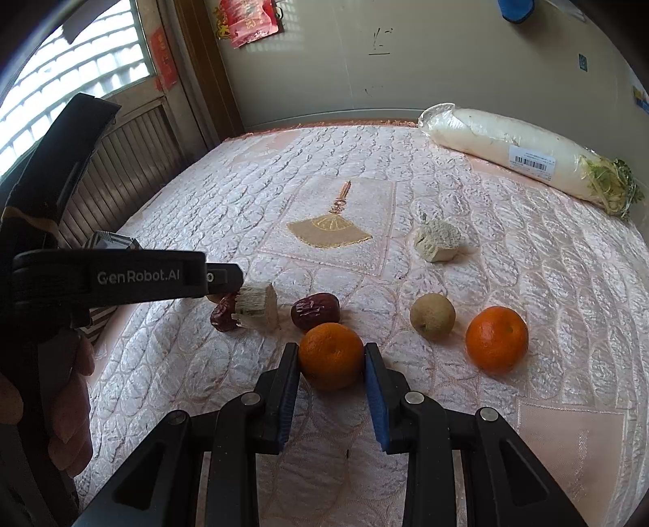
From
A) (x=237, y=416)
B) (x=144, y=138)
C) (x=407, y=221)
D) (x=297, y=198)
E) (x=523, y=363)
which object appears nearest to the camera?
(x=237, y=416)

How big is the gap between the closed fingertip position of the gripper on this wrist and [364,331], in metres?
0.03

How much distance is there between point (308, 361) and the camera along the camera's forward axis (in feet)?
0.35

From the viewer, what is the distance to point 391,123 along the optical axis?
0.38 metres

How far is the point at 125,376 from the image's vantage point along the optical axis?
0.14 meters

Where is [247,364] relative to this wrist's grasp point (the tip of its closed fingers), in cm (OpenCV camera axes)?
(-4.7, 0.8, 0.8)

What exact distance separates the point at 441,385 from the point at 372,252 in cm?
10.3

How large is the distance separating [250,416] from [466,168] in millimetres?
311

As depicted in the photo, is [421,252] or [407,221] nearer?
[421,252]

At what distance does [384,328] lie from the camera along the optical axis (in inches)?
5.40

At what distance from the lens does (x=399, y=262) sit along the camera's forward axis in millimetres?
167

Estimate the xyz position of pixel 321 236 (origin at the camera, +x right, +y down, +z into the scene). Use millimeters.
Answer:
(-4, -41, 198)

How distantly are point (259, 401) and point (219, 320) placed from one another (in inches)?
3.43

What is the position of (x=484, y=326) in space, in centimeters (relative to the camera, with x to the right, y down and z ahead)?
(7.4, 1.8, 10.0)

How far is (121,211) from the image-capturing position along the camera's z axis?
16.86 inches

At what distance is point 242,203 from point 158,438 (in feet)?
0.84

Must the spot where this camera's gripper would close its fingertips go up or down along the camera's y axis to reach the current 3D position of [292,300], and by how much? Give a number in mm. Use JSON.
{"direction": "up", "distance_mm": 28}

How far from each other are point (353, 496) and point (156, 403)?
134mm

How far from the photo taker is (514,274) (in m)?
0.14

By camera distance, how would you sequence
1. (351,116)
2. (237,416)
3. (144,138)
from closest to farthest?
1. (237,416)
2. (144,138)
3. (351,116)

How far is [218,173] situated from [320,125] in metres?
0.23

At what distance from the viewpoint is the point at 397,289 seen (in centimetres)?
15.2

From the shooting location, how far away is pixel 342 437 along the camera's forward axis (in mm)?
103

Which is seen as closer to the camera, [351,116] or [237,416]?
[237,416]

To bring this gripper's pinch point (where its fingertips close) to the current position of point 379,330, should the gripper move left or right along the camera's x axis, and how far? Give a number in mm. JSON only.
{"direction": "right", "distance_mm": 29}

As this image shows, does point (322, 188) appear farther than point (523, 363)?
Yes

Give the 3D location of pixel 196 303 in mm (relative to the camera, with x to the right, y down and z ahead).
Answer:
(-101, 12, 177)
